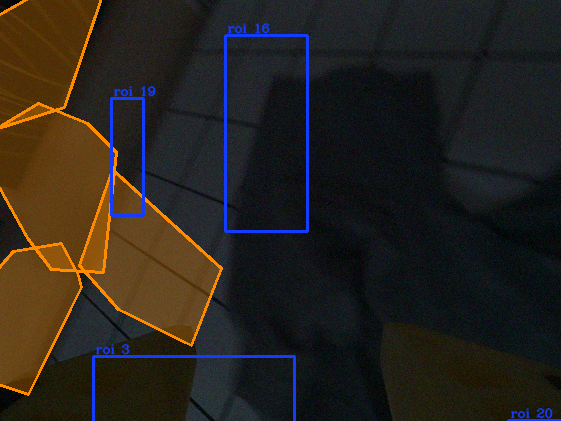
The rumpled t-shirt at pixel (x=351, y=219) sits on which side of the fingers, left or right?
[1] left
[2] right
[2]
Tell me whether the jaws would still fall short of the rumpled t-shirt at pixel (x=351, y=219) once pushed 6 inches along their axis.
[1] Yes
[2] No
[1]
